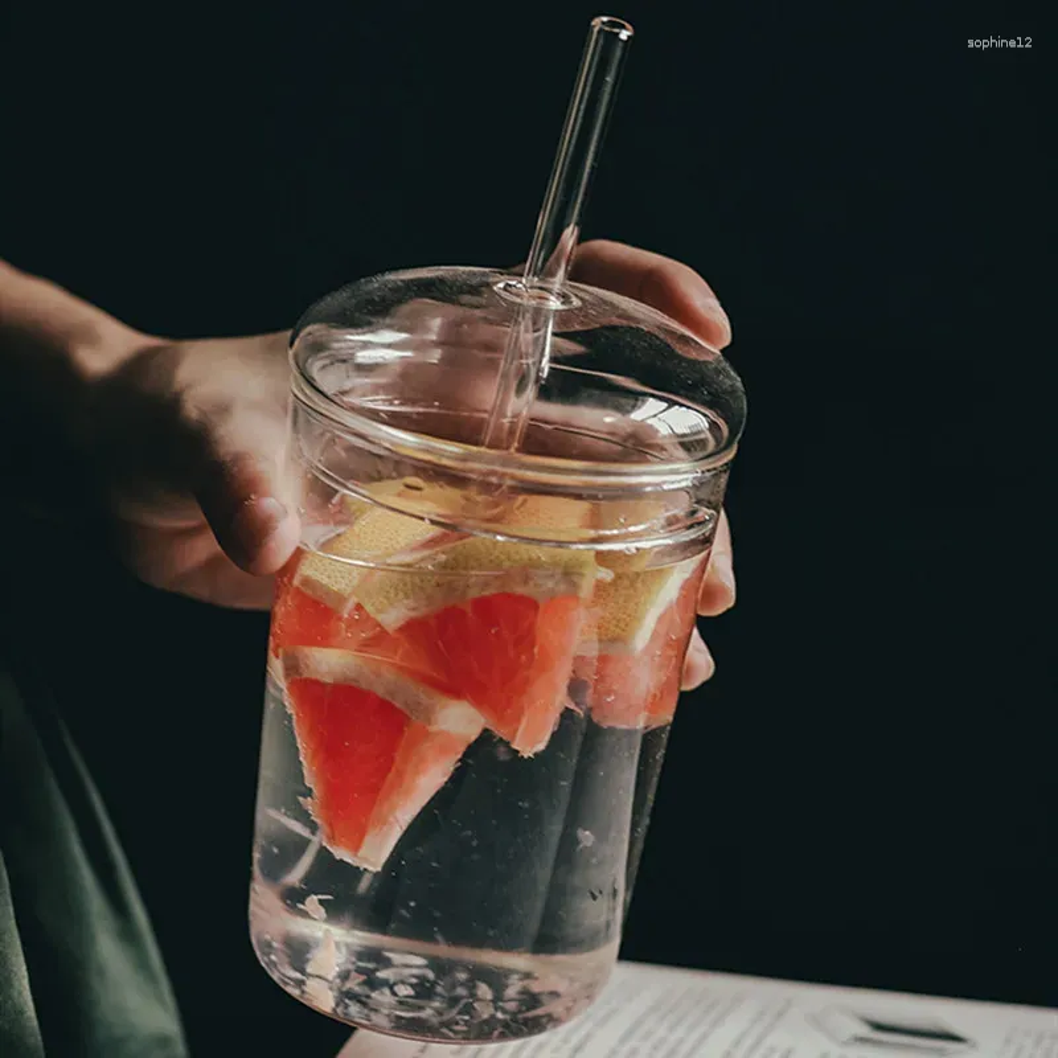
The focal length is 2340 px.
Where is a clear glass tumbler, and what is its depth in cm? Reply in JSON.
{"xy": [478, 650], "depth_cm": 43.2}
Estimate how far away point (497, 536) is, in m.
0.430
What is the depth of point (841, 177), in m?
0.702
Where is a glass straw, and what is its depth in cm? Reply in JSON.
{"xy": [556, 236], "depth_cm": 47.6}
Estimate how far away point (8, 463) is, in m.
0.635
